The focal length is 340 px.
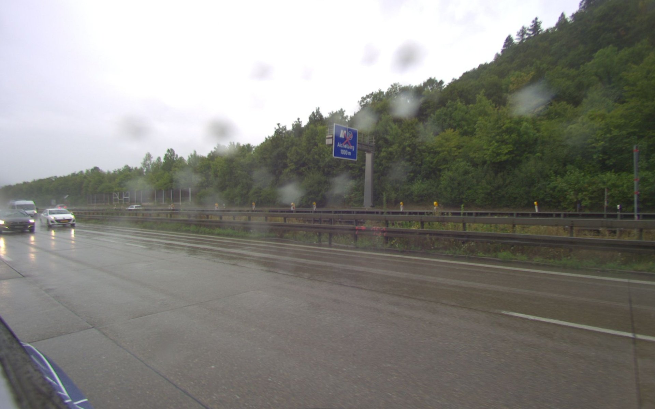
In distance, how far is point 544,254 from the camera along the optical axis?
870 centimetres

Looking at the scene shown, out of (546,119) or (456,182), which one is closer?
(456,182)

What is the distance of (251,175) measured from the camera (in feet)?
204

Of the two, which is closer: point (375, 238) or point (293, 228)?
point (375, 238)

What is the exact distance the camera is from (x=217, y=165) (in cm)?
6957

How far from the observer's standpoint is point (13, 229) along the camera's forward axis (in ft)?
72.2

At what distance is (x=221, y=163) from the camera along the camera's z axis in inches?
2745

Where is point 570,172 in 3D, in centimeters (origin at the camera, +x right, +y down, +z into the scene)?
(2073, -245, 2840)

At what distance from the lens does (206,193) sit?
65.6 meters

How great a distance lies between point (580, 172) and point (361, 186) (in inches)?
863

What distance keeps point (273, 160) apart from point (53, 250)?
43.7 metres

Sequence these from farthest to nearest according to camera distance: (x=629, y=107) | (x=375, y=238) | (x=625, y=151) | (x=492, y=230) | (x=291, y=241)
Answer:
1. (x=629, y=107)
2. (x=625, y=151)
3. (x=291, y=241)
4. (x=375, y=238)
5. (x=492, y=230)

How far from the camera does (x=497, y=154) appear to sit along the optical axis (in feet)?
112

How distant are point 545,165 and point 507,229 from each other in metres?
28.2

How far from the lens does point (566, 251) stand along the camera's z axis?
8.38m

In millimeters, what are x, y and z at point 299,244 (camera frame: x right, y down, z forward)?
(-844, 1498, 12608)

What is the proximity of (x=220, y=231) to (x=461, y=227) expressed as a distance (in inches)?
459

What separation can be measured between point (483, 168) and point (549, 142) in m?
6.83

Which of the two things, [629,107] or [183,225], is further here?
[629,107]

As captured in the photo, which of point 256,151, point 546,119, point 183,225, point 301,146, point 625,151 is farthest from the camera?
point 256,151

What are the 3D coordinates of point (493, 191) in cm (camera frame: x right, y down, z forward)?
(1609, -107, 3201)

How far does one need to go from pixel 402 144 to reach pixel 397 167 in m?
2.93

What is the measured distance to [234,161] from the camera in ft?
216
